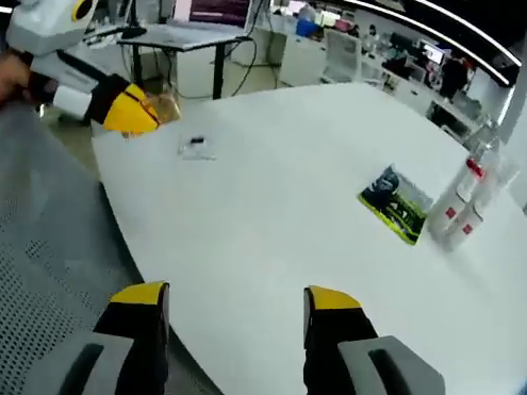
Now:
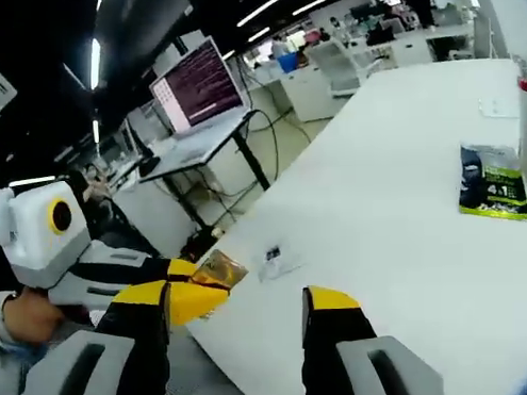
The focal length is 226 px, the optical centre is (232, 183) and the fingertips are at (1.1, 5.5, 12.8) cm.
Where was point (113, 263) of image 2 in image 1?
[90, 64]
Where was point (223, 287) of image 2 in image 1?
[156, 121]
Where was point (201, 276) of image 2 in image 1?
[148, 104]
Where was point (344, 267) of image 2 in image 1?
[243, 183]
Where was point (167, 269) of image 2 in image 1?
[126, 88]
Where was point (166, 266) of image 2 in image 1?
[126, 86]
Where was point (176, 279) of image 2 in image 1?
[130, 96]
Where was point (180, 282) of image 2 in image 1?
[132, 99]
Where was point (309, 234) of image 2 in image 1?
[232, 142]
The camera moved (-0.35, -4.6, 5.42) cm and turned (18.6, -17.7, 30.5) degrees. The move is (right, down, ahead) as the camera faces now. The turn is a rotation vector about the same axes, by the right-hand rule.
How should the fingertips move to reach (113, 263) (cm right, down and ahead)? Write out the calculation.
In image 1: (90, 64)
Lens distortion: too large to triangulate
Depth ≈ 15.7 cm
Right of the camera ≈ -9.7 cm
Down from the camera ≈ 6.5 cm
Offset = (right, down, depth) - fingertips = (-9.7, 6.5, 15.7) - (1.1, 5.5, 12.8) = (-10.8, 1.0, 2.9) cm
Between the fingers? no
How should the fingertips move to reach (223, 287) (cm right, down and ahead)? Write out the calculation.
In image 1: (156, 121)
Lens distortion: too large to triangulate
Depth ≈ 13.8 cm
Right of the camera ≈ -0.7 cm
Down from the camera ≈ 6.9 cm
Offset = (right, down, depth) - fingertips = (-0.7, 6.9, 13.8) - (1.1, 5.5, 12.8) = (-1.8, 1.4, 1.0) cm
Between the fingers? maybe
